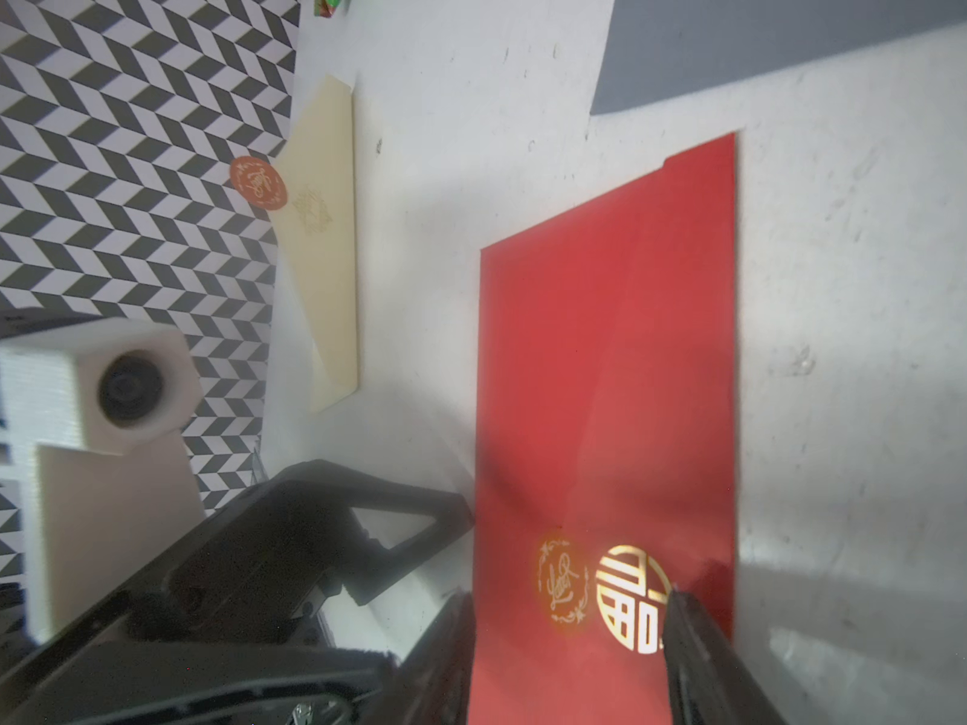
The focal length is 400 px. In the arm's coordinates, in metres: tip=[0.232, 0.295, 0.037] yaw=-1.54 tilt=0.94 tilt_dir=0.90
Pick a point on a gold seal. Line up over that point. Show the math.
Gold seal: at (629, 602)
Going straight down, the gripper lands at: (617, 578)
Error right in the picture ≈ 0.004 m
Error up in the picture ≈ -0.005 m
Picture right, in the arm's axes = (cos(yaw), sin(yaw)) = (cos(-1.54), sin(-1.54)) = (0.031, -1.000)
Picture up, in the arm's axes = (-sin(yaw), cos(yaw)) = (1.000, 0.031)
Move = error right × picture right + error up × picture up = 0.004 × (0.031, -1.000) + (-0.005) × (1.000, 0.031) = (-0.005, -0.004) m
Target = tip + move = (0.232, 0.295) + (-0.005, -0.004) = (0.227, 0.291) m
Length of the move = √((-0.005)² + (-0.004)²) = 0.006 m
Lined up already (within 0.02 m)? 0.006 < 0.02, so yes
